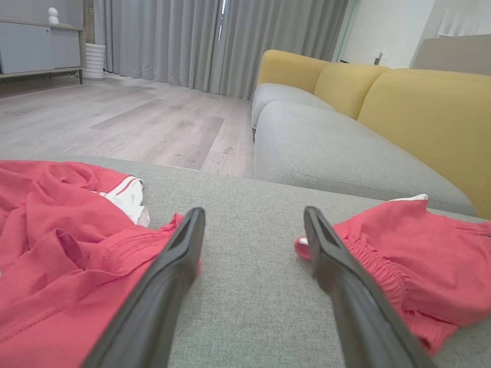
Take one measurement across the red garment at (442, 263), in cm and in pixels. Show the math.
Physical size ≈ 15.6 cm
Endpoints: (395, 201), (484, 317)
Apparent size = √((484 - 395)² + (317 - 201)²) = 146 px
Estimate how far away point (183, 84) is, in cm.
339.3
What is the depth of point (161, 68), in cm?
329.6
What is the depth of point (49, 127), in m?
1.356
